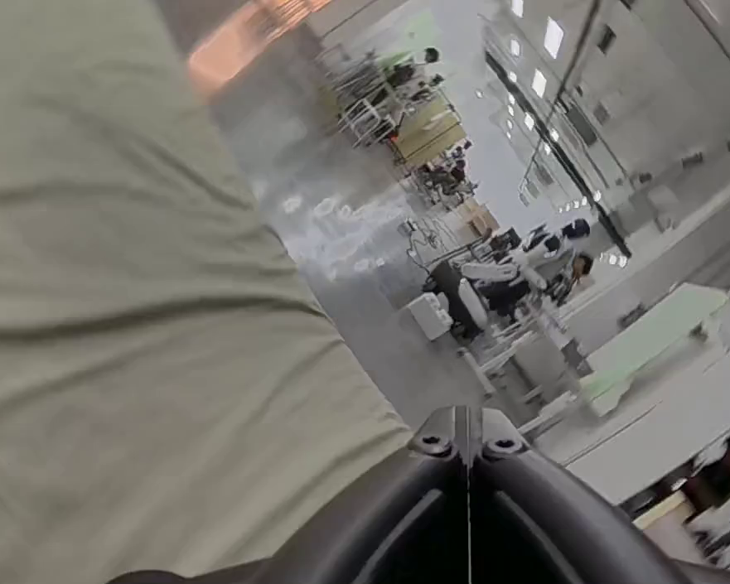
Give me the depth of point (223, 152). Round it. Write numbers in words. Thirty-eight inches.
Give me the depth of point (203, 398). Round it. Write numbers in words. Twenty-two inches.
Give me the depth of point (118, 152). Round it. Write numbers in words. Twenty-four inches.
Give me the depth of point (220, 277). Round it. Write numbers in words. Twenty-nine inches.
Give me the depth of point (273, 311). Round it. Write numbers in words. Thirty-three inches.
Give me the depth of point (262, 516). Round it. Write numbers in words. Twenty-one inches.
